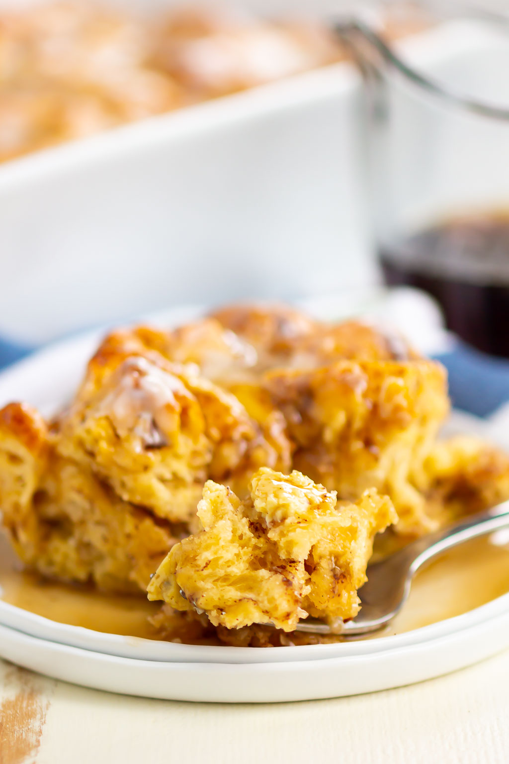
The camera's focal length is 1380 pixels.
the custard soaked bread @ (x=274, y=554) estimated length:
2.4 in
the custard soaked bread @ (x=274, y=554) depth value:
13.4 in
